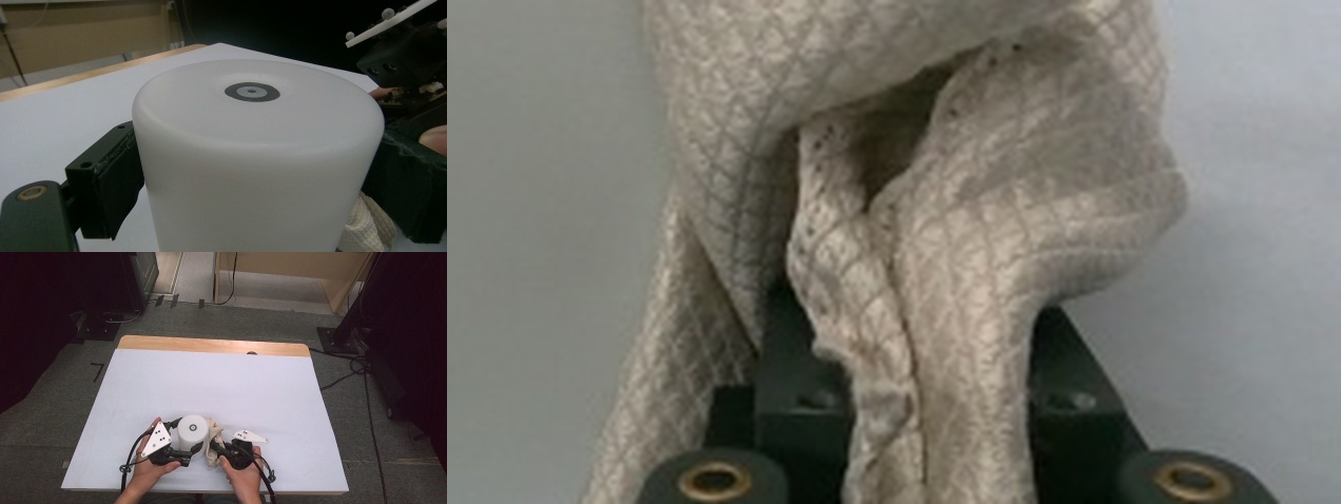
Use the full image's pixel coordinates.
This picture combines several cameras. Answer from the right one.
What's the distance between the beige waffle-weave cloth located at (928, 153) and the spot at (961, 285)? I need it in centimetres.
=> 1.3 cm
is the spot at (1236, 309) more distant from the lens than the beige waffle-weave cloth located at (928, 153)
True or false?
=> True
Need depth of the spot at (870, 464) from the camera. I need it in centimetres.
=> 7.6 cm
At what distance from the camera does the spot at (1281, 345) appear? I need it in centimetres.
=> 12.5 cm
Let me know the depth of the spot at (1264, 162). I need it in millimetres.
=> 142 mm
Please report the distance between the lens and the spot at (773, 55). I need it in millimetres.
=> 80 mm
